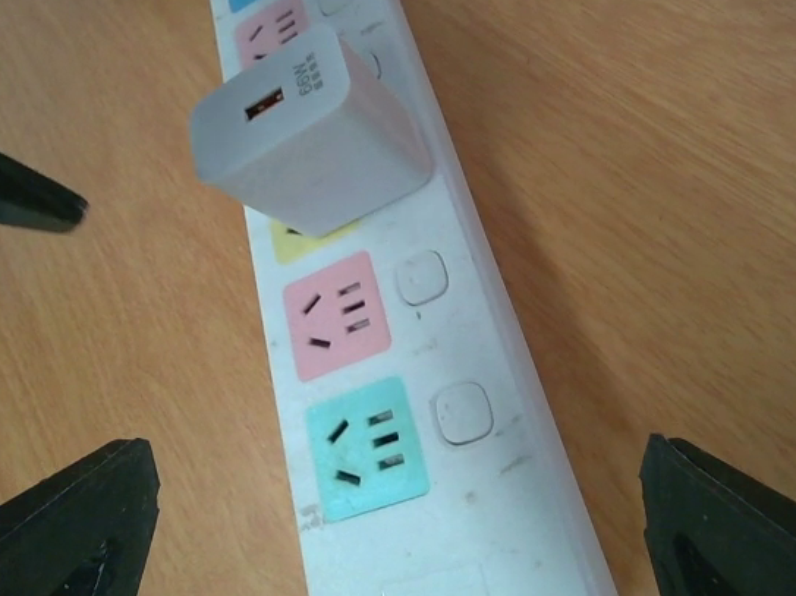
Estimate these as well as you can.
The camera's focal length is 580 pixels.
In this photo, which way should my eyes move to go from the white USB adapter to the long white power strip, right or left?
right
To crop the long white power strip out of the photo while keeping the white USB adapter, which edge should you trim from: top or bottom?
bottom
Suppose a gust pushed the long white power strip rightward in the camera's view. Would that bring it nearer to the white USB adapter side to side?
no
